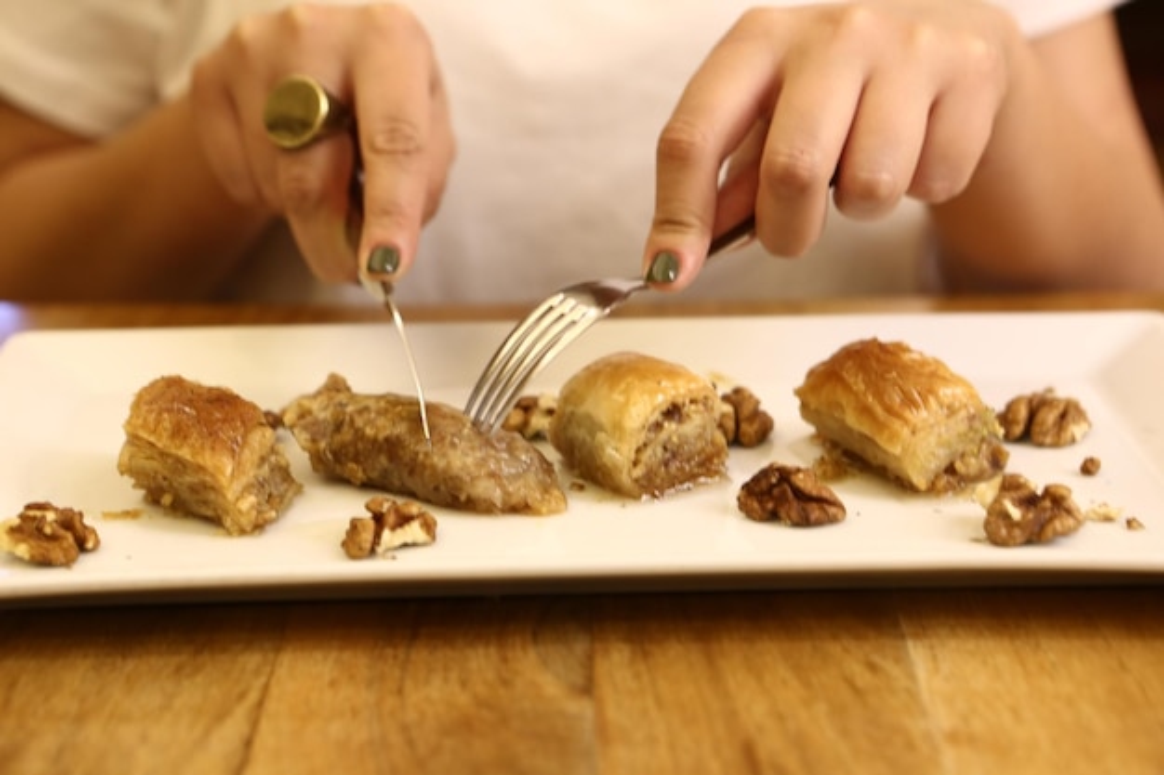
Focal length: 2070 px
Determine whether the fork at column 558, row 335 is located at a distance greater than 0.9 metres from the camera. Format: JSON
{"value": false}
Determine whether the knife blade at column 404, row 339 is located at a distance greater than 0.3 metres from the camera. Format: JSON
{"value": true}
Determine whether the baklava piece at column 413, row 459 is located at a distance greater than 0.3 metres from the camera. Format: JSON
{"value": true}
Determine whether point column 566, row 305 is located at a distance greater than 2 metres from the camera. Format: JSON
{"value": false}
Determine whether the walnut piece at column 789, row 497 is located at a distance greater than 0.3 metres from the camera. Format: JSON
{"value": true}
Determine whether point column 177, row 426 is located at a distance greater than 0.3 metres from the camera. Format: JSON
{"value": true}
